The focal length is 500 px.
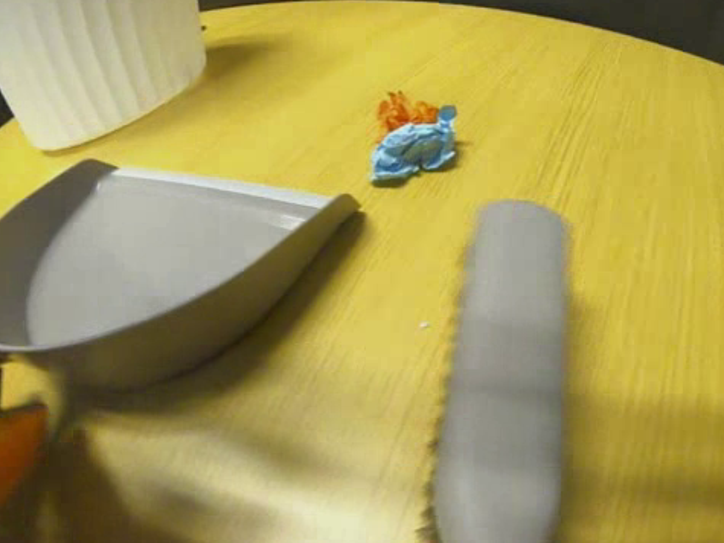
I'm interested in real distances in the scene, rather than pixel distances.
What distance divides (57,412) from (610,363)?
223 mm

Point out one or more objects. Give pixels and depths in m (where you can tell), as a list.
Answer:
- white ribbed garbage bin (90, 37)
- small grey broom (499, 388)
- dustpan (137, 273): 0.221 m

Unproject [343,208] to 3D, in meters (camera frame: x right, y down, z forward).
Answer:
(-0.008, -0.031, 0.216)

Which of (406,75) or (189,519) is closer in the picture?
(189,519)

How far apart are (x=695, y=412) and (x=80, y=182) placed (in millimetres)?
332

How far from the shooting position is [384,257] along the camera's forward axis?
208mm

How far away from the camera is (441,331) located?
180 millimetres

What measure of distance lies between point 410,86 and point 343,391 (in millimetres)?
241

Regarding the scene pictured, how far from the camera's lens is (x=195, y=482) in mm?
150

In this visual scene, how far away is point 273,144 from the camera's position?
282 mm

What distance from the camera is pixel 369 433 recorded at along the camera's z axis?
15.5 cm

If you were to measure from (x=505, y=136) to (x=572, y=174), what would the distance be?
0.05 meters

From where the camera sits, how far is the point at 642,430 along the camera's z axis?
0.464 ft

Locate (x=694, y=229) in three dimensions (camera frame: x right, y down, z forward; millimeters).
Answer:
(159, -34, 212)

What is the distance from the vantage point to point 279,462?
0.498 feet

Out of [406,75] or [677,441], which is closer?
[677,441]

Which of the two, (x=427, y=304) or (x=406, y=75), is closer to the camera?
(x=427, y=304)

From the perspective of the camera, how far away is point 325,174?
10.01 inches
